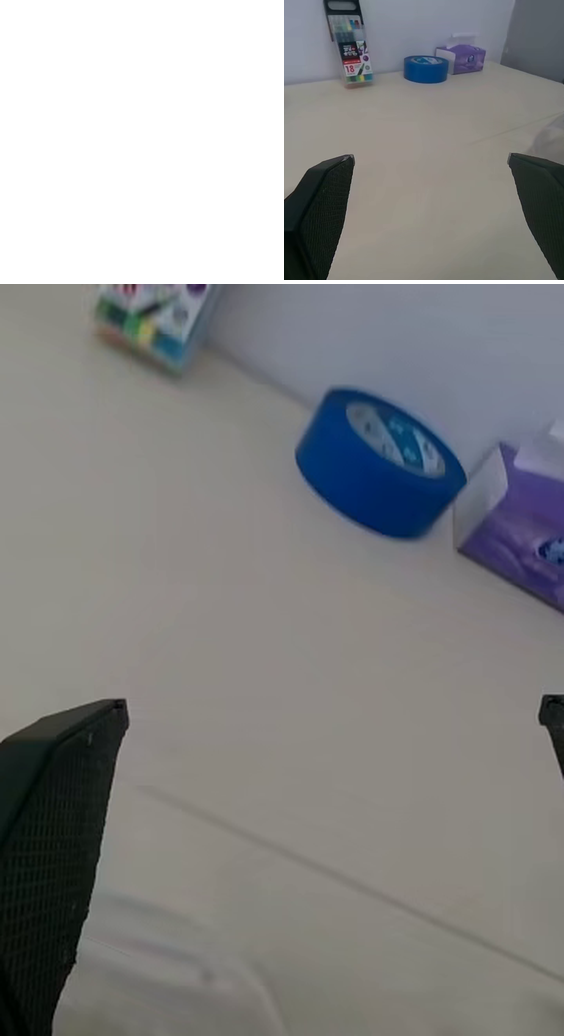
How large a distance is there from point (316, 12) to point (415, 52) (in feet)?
0.89

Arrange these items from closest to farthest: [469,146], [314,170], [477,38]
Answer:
1. [314,170]
2. [469,146]
3. [477,38]

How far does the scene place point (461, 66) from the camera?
656 mm

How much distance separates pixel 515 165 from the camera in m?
0.10

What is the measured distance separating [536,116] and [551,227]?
0.41 meters

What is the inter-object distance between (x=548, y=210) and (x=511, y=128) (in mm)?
340

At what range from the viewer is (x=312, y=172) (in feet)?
0.25

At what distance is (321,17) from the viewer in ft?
1.60

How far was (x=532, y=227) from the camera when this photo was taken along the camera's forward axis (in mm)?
86

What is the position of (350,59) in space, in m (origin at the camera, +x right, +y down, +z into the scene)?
(-0.159, -0.174, 0.492)

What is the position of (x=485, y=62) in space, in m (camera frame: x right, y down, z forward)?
(0.212, -0.265, 0.798)

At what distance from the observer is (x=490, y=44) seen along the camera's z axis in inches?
31.36

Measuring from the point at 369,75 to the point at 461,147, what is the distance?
29.9 cm

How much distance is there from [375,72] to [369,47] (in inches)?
2.68

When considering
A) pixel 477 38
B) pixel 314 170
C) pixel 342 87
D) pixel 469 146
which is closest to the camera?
pixel 314 170

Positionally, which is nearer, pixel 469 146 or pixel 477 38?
pixel 469 146

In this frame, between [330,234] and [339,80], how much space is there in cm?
53.8

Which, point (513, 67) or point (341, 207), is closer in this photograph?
point (341, 207)

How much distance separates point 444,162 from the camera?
30.1cm

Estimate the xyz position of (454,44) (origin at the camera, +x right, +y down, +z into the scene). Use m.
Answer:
(0.085, -0.270, 0.656)

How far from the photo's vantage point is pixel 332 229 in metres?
0.07

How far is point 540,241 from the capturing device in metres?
0.08

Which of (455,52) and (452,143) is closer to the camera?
(452,143)
